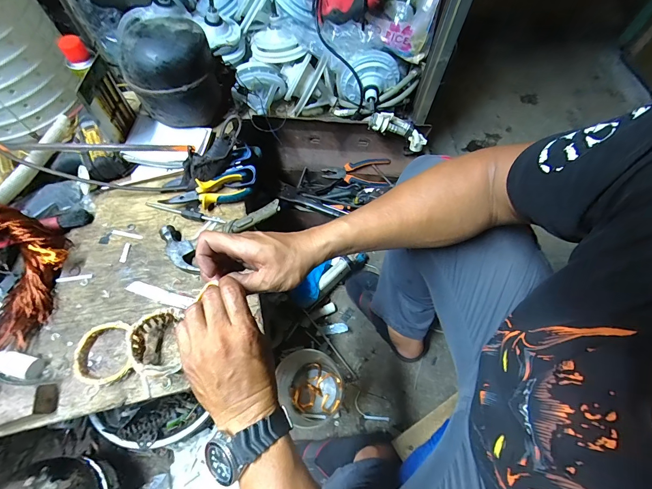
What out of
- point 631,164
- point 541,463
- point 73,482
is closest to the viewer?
point 631,164

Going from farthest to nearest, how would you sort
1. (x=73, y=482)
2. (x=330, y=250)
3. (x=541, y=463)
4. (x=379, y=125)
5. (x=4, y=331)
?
(x=379, y=125)
(x=73, y=482)
(x=4, y=331)
(x=330, y=250)
(x=541, y=463)

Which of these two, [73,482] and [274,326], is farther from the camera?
[274,326]

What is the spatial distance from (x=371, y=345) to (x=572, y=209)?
0.616 m

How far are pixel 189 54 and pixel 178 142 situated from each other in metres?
0.180

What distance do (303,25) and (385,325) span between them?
0.750 meters

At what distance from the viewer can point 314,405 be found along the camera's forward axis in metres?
0.739

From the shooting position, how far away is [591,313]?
0.801 ft

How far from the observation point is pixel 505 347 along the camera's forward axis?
1.138 feet

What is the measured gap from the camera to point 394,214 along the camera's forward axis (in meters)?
0.380

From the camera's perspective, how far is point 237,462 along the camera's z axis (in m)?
0.275

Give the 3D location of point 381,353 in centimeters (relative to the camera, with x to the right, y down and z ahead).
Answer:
(13.8, 27.2, 80.9)

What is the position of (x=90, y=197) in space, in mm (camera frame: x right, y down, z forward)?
(-433, -86, 597)

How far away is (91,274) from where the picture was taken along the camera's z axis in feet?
1.768

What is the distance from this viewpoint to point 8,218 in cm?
50.2

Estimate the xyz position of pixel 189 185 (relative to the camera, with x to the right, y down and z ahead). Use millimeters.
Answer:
(-255, -111, 607)

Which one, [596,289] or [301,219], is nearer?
[596,289]

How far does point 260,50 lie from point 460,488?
960 mm

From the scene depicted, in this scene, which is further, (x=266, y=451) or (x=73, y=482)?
(x=73, y=482)

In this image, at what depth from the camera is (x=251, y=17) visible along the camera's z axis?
84.7cm

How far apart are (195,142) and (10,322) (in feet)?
1.406

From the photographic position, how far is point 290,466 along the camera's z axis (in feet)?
0.934

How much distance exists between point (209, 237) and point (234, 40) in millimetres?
712
